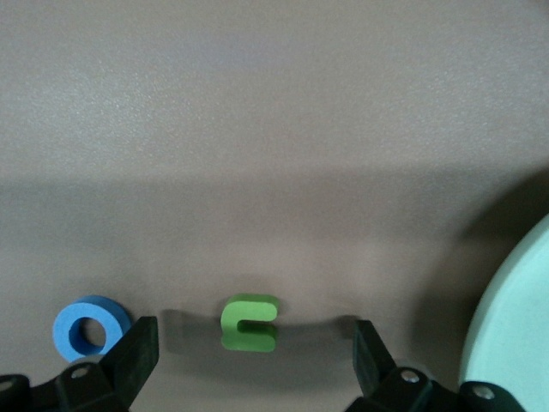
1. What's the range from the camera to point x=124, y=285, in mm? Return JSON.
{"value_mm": 149}
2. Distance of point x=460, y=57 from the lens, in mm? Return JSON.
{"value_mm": 128}
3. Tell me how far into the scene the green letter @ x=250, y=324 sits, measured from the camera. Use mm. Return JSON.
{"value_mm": 148}
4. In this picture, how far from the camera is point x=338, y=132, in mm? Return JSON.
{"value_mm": 134}
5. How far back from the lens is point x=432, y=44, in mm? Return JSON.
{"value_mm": 127}
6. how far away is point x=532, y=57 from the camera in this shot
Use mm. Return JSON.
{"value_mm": 126}
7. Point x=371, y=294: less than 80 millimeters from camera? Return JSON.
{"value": false}
